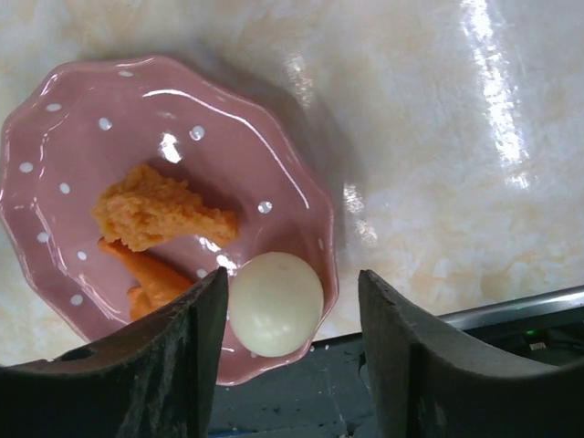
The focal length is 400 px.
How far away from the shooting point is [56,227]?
0.793 ft

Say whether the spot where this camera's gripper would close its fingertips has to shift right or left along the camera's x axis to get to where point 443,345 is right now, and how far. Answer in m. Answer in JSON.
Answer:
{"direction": "right", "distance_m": 0.030}

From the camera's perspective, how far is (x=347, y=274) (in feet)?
0.736

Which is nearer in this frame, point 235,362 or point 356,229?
point 356,229

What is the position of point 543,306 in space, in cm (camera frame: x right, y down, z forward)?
(13.5, 4.7, 20.6)

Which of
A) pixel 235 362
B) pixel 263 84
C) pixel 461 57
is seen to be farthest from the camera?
pixel 235 362

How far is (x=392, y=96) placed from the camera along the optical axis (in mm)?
181

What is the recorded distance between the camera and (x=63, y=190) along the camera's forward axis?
0.752 feet

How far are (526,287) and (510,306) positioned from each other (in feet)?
0.044

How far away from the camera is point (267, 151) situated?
0.615 feet

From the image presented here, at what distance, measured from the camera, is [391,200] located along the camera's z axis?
0.201m

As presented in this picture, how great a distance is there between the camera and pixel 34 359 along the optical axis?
31.7cm

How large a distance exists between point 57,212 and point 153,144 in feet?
0.271

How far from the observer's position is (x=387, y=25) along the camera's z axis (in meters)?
0.169

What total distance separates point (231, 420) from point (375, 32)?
10.80 inches

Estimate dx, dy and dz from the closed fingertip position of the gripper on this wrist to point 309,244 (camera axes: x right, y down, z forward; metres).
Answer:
(0.009, -0.009, 0.051)

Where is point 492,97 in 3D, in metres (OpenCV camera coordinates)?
(0.089, -0.054, 0.172)

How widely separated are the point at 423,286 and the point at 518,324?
55mm

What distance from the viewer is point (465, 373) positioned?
0.056 m

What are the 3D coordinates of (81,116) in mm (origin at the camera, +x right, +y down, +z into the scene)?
(-109, -53, 206)

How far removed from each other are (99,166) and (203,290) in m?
0.139

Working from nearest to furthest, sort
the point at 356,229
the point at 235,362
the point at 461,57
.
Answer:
the point at 461,57, the point at 356,229, the point at 235,362

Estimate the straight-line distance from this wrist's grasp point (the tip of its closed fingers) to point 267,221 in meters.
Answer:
0.061

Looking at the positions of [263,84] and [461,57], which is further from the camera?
[263,84]

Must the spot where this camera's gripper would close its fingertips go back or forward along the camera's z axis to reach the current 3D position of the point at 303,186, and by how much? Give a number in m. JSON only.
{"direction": "forward", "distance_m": 0.037}

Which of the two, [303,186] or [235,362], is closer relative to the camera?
[303,186]
